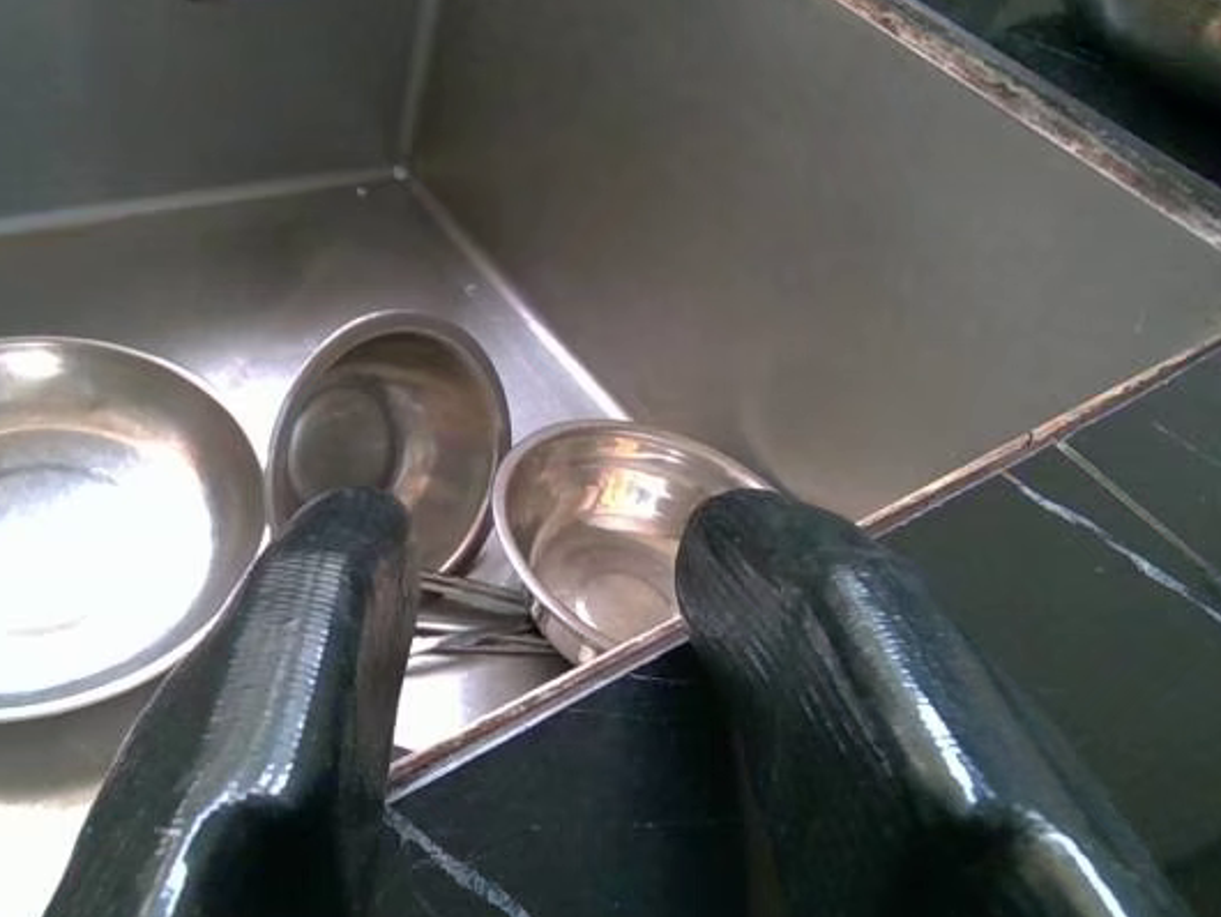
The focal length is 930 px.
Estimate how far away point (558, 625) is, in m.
0.382
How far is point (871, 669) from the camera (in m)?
0.064
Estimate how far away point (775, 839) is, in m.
0.078
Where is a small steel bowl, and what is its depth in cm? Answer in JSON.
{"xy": [397, 408], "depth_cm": 41.7}
